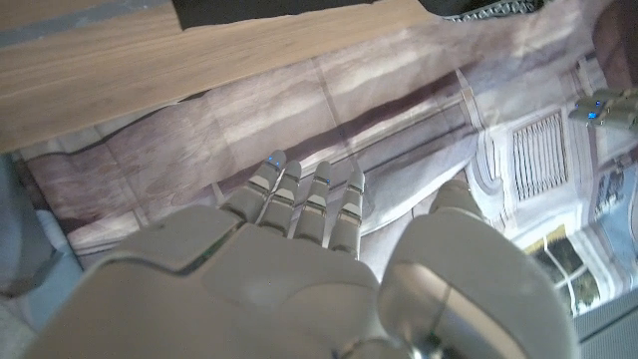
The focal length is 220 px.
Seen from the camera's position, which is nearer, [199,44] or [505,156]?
[199,44]

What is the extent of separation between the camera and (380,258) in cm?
53.9

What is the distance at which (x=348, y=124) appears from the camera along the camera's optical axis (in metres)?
0.507

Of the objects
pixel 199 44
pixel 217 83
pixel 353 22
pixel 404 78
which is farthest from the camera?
pixel 404 78

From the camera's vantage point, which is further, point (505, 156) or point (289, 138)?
point (505, 156)

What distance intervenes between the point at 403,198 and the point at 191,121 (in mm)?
488

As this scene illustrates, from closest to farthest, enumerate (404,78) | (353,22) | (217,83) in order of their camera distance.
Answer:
(353,22)
(217,83)
(404,78)

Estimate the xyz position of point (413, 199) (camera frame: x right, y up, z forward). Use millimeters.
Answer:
(212, -28, 523)

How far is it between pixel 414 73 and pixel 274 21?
13.85 inches

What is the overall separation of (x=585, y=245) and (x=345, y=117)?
2.589 ft

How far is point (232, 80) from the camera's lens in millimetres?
455

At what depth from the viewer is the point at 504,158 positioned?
56.4 cm

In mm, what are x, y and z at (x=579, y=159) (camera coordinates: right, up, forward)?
(684, 70, 592)

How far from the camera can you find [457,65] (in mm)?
525

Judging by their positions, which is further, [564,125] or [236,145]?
[564,125]

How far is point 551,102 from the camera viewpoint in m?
0.554

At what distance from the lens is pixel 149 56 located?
0.940 feet

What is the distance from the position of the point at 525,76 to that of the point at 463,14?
0.428 m

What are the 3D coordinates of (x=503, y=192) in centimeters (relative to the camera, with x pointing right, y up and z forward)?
(48.1, -1.4, 59.1)

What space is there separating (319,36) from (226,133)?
0.841 ft

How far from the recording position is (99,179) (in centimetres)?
47.0

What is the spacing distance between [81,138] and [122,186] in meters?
0.110

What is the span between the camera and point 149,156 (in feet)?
1.542
